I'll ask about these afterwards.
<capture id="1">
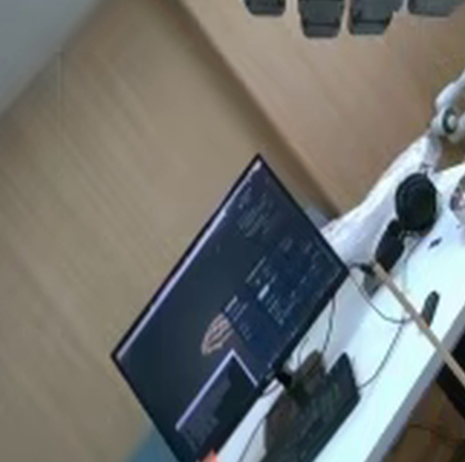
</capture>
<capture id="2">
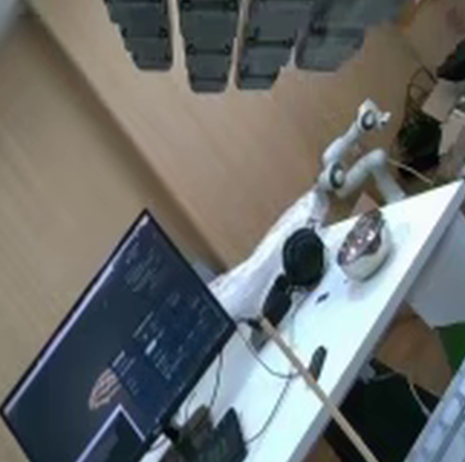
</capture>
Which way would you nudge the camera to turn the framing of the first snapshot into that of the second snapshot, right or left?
right
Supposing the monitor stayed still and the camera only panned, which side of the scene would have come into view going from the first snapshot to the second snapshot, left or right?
right
